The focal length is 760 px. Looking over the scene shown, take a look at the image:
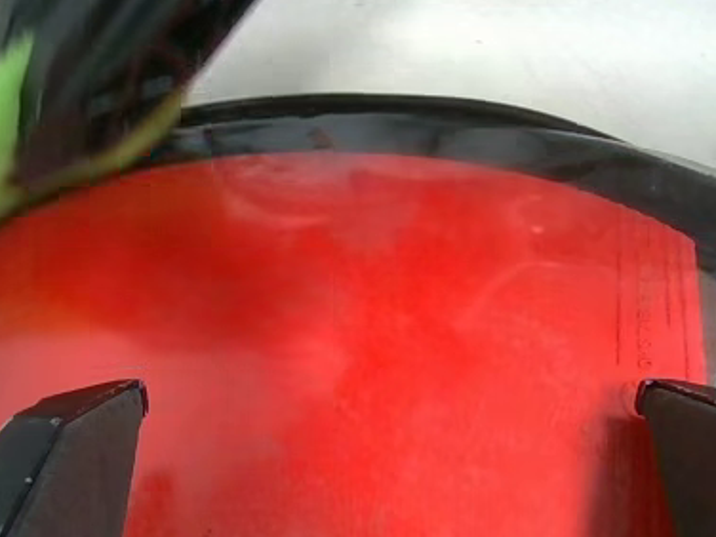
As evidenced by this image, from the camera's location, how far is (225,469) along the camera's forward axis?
0.366 feet

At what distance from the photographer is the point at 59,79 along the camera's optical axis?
5.30 inches

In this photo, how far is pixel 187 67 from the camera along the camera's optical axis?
0.15 metres

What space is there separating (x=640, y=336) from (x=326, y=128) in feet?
0.26

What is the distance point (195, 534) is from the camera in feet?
0.35

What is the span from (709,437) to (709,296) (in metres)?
0.05

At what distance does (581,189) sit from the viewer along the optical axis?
14.5 centimetres

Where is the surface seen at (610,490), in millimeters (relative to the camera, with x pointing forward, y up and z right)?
(101, -30, 35)

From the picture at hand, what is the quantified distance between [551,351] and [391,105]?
0.228 feet

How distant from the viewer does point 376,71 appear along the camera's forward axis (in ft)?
0.73

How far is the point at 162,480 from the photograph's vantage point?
112mm

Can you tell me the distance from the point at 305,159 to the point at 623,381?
7.8 cm

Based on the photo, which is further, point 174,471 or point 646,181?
point 646,181

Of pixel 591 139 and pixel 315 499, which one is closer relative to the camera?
pixel 315 499

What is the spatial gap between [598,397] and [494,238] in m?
0.04

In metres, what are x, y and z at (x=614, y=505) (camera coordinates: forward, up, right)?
(0.099, -0.032, 0.035)

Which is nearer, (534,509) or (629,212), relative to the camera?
(534,509)

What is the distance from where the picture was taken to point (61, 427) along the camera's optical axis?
2.90 inches

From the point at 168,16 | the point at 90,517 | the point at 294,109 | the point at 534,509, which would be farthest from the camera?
the point at 294,109

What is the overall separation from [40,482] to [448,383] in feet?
0.22

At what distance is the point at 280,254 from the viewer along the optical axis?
0.14 meters

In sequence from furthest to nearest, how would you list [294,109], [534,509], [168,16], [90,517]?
[294,109] → [168,16] → [534,509] → [90,517]

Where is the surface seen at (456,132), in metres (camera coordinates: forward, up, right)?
(0.157, 0.028, 0.020)
